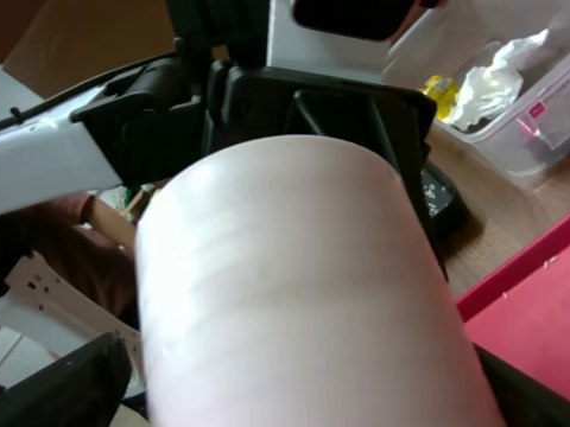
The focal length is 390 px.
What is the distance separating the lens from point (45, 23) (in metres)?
0.75

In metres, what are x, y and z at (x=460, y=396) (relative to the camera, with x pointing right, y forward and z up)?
(0.027, 0.058, -0.028)

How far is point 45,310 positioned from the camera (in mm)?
365

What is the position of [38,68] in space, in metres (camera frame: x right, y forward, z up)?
(-0.511, 0.787, 0.302)

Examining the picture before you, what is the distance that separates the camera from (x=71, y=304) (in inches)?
15.36

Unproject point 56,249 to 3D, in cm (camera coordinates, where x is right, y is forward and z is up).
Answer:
(-24.7, 41.2, -3.9)

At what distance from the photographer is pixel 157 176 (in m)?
0.25

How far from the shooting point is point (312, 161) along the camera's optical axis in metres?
0.08

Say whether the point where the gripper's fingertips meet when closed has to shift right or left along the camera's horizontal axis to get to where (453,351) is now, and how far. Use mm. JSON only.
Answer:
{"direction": "right", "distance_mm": 29}

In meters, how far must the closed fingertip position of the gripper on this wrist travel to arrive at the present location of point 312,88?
0.09

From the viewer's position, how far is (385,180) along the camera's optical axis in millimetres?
85

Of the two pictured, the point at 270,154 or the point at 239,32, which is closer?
the point at 270,154

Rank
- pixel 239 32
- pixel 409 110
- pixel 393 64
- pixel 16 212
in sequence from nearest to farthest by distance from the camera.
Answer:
pixel 409 110 < pixel 239 32 < pixel 16 212 < pixel 393 64

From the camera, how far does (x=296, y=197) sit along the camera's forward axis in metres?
0.07

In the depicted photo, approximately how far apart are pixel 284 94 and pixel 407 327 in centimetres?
9.9

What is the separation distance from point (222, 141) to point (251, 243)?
0.09 metres

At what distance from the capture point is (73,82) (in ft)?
2.64

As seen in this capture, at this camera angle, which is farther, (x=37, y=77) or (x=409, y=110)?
(x=37, y=77)

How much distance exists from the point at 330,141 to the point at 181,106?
0.16 meters

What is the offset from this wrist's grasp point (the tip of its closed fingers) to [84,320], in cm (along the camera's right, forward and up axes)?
(-20.6, 29.9, -7.6)

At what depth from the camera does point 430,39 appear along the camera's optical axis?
0.59m

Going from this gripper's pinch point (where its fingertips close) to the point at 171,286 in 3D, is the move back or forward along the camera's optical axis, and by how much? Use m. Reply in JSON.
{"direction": "back", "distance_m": 0.025}

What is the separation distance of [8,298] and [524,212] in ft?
1.63

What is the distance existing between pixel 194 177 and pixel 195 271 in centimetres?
2.1

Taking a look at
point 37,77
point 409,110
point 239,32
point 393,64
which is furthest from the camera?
point 37,77

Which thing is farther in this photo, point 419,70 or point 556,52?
point 419,70

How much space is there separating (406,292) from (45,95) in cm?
95.4
